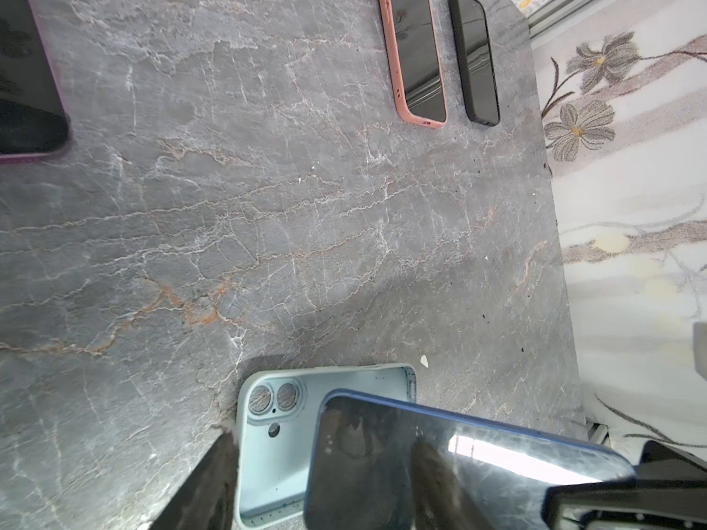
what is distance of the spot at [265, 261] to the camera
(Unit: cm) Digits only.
19.0
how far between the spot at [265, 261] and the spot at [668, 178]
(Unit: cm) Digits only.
68.3
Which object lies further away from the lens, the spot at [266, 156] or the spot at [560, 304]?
spot at [560, 304]
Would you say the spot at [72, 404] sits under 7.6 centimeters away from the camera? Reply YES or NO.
NO.
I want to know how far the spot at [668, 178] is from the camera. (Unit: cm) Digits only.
56.2
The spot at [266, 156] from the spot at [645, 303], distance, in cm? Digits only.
68.6
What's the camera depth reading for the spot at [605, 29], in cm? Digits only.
60.5
